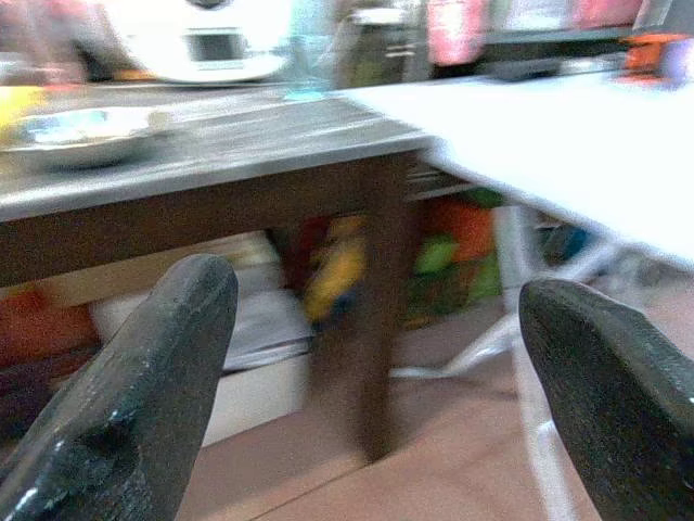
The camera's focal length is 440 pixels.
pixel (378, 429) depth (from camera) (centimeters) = 85.0
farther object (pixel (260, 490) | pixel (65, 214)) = pixel (260, 490)
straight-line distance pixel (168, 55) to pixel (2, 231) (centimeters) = 49.9
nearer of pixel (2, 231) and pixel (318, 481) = pixel (2, 231)
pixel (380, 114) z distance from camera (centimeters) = 64.6
